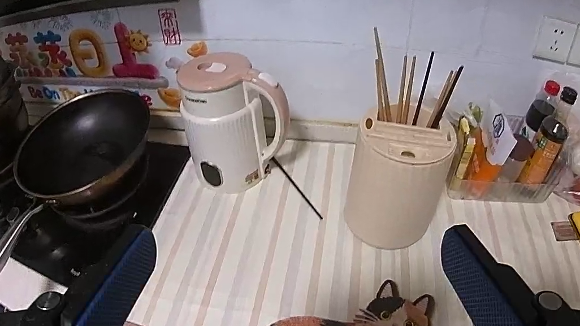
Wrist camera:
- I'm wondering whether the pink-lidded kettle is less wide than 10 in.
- Yes.
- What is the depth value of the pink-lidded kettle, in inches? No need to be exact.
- 19 in.
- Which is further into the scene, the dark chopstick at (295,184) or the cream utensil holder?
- The dark chopstick.
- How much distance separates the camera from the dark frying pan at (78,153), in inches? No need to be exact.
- 24 in.
